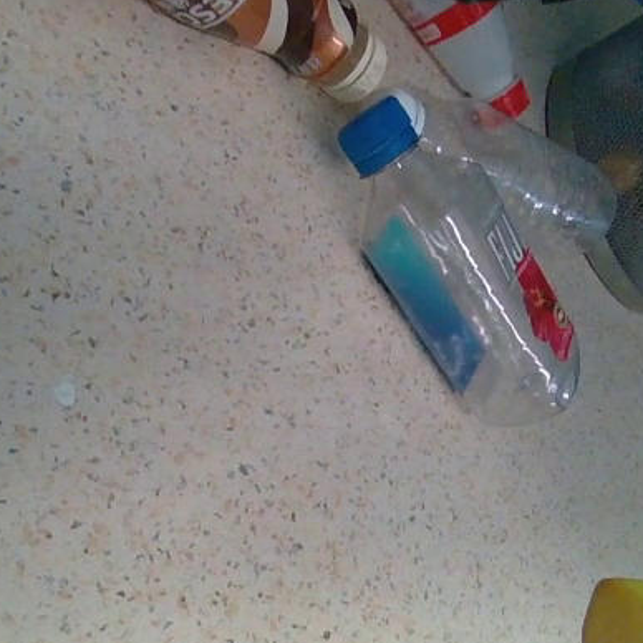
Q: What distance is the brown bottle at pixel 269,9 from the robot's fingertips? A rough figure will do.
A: Around 9 in.
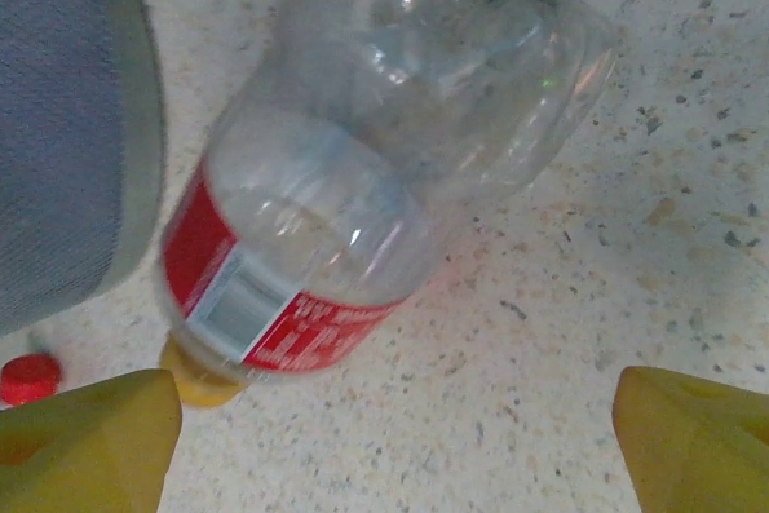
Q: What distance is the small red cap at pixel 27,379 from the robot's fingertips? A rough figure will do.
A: Around 12 in.
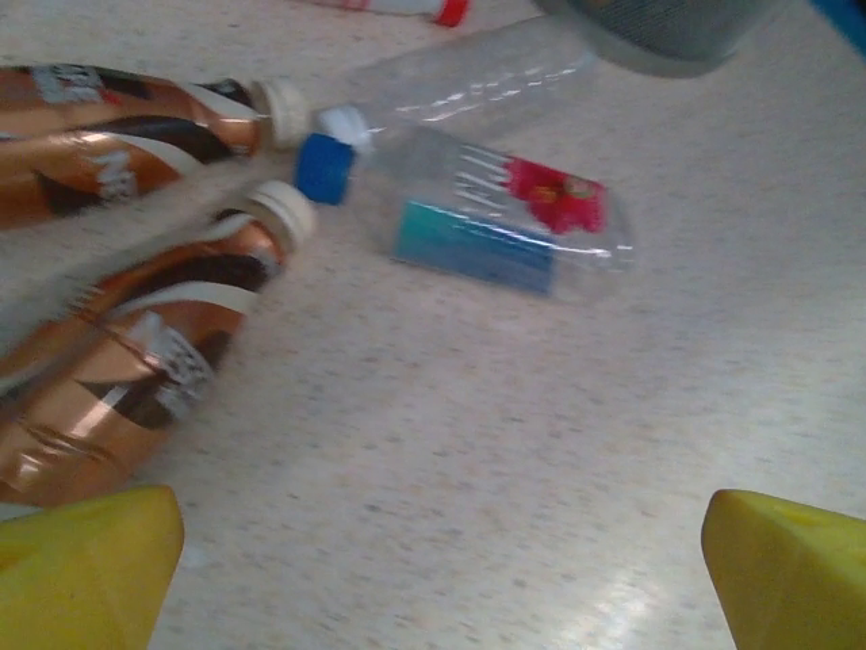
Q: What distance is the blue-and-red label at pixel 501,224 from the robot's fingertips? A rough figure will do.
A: Around 7 in.
